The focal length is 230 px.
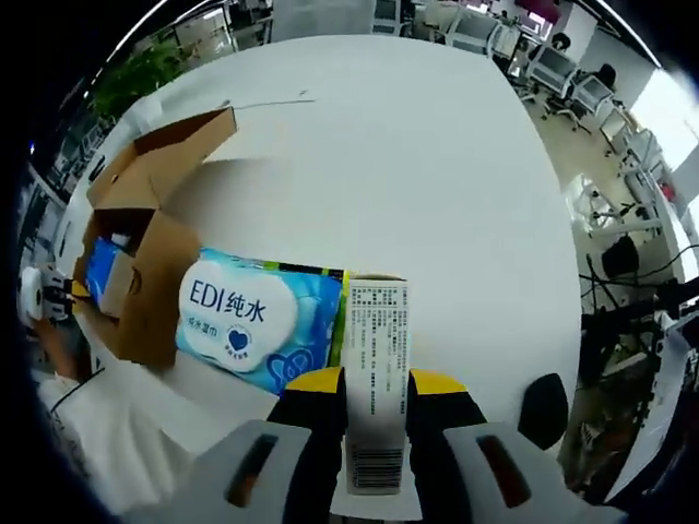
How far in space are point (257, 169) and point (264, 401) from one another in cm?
28.5

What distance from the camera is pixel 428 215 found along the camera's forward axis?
0.245 m

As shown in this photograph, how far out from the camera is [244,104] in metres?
0.342

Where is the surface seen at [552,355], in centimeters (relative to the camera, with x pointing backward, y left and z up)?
(-19.1, -21.5, -10.5)

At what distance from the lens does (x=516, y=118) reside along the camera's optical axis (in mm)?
337

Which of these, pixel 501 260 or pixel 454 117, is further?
pixel 454 117

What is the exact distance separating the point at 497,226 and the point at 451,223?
0.062m

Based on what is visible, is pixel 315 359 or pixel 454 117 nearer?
pixel 315 359

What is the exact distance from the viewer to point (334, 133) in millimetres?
292

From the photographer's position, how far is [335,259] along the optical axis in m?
0.228

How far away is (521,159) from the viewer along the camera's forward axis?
28.9 centimetres

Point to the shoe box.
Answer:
(143, 273)

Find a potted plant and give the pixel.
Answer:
[143, 67]

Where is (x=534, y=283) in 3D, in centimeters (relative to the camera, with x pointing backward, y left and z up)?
(-22.0, -19.5, -2.0)

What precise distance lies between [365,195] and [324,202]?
0.046m

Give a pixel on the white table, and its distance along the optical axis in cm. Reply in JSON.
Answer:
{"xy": [437, 165], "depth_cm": 27.2}

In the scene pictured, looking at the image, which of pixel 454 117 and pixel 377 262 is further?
pixel 454 117

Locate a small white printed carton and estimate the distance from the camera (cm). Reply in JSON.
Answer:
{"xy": [375, 338], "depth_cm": 9.2}

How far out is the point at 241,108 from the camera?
0.337 metres

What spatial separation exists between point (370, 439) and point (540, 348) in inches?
8.71

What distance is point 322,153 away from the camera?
277mm
